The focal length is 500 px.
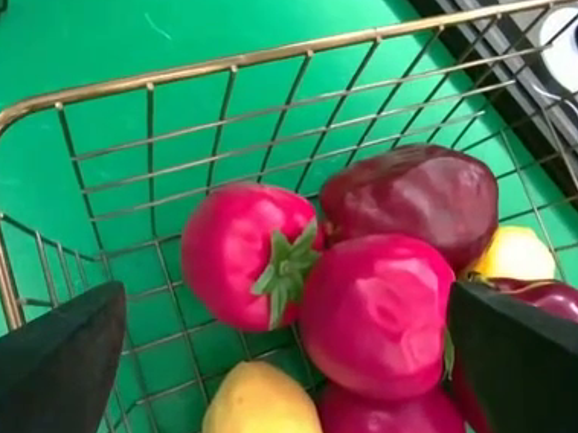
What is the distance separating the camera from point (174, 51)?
0.958 feet

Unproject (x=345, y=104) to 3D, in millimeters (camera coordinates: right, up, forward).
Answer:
(35, 71, 321)

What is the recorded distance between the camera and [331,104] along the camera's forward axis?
0.318 meters

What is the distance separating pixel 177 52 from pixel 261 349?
17.9cm

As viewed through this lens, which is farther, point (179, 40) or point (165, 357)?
point (179, 40)

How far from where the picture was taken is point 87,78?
27.2 cm

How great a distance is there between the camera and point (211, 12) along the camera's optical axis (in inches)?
12.03

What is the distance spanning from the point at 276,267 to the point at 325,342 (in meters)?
0.036

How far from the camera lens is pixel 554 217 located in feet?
1.153

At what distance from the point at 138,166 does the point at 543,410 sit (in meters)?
0.233

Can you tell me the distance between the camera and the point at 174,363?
0.824 ft

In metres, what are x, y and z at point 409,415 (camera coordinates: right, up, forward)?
(0.052, -0.087, 0.220)

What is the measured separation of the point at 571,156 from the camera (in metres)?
0.347

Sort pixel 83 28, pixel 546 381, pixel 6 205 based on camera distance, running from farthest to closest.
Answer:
pixel 83 28, pixel 6 205, pixel 546 381

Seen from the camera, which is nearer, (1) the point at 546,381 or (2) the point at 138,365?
(1) the point at 546,381

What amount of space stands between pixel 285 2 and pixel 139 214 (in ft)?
0.556

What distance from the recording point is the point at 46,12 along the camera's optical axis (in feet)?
0.895

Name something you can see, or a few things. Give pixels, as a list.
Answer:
- pale wire basket [148, 83]
